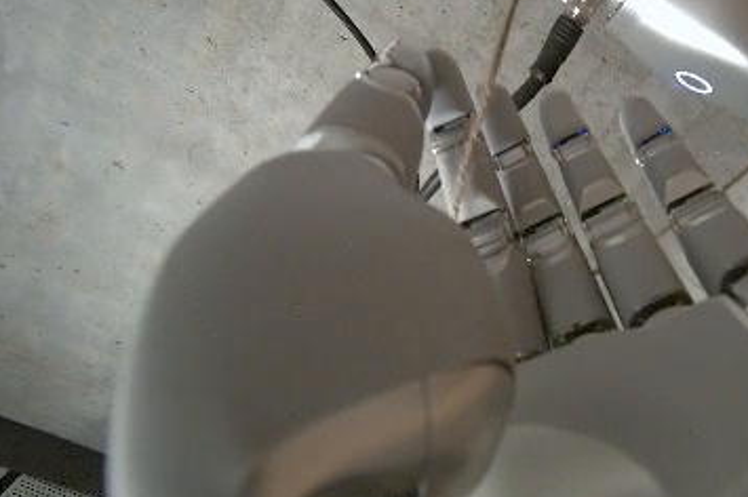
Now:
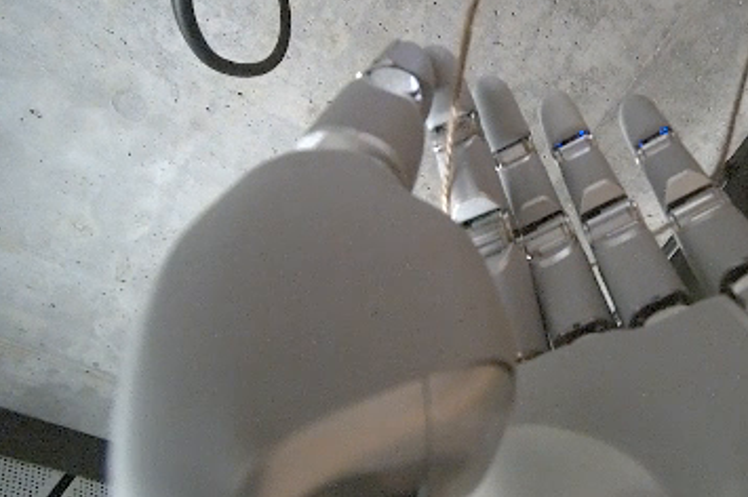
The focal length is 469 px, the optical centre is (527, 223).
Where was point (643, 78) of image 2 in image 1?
[688, 129]
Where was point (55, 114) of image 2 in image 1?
[136, 166]
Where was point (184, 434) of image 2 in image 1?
on the gripper
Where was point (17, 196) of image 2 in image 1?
[96, 241]
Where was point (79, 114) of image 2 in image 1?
[156, 166]
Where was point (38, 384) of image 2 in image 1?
[99, 417]
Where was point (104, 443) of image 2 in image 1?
hidden
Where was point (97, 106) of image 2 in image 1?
[174, 158]
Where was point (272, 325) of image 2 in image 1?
on the gripper
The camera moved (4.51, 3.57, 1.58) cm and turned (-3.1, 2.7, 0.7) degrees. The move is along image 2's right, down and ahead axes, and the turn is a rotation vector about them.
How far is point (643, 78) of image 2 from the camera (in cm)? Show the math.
Match in image 1: (688, 129)
Lens distortion: small, but non-square pixels can throw off triangulation
Depth: about 82.0 cm
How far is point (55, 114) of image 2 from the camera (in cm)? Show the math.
Match in image 1: (136, 166)
Lens distortion: small, but non-square pixels can throw off triangulation
Depth: about 73.8 cm
